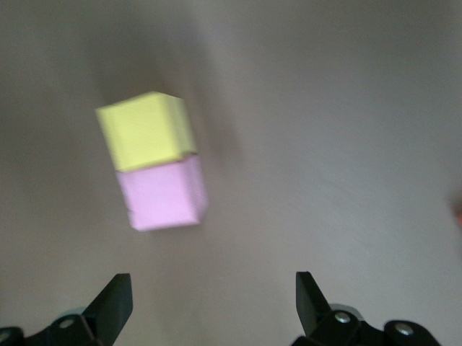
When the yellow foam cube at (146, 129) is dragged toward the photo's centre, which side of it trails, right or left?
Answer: left
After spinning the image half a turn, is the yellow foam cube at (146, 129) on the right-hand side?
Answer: yes
